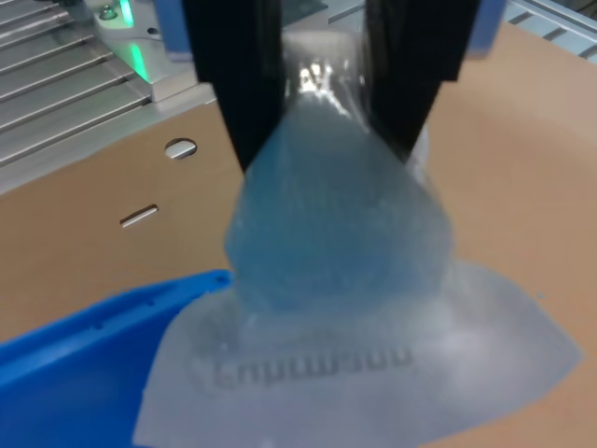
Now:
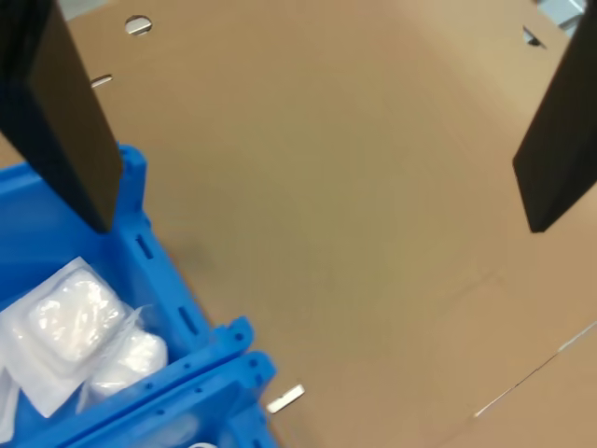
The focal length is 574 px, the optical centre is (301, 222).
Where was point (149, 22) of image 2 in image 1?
[193, 145]
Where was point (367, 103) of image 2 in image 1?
[471, 204]
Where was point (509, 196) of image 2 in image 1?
out of view
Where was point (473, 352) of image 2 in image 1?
out of view
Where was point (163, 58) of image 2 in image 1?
[215, 182]
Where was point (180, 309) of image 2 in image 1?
out of view
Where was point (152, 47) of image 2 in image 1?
[200, 171]
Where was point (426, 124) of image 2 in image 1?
[553, 221]
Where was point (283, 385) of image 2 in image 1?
out of view
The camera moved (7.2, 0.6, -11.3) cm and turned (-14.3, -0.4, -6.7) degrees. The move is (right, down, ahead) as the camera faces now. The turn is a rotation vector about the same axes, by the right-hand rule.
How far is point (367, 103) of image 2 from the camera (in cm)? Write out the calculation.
Match in image 1: (471, 204)
Lens distortion: small
Without the rotation = (471, 204) rotated by (14.3, 0.4, 6.7) degrees = (491, 78)
Disparity in x = 491 - 367 = 124 px
Pixels from centre = 491 - 301 = 190 px
Depth = (focal length * move right - pixels from centre * move ahead) / disparity = (574 * 7.2 - 190 * (-11.3)) / 124 = (4132.8 - (-2147)) / 124 = 6279.8 / 124 = 50.6 cm
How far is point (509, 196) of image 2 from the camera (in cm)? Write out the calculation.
Match in image 1: out of view, so can't triangulate
Depth by eye ~ 47.7 cm
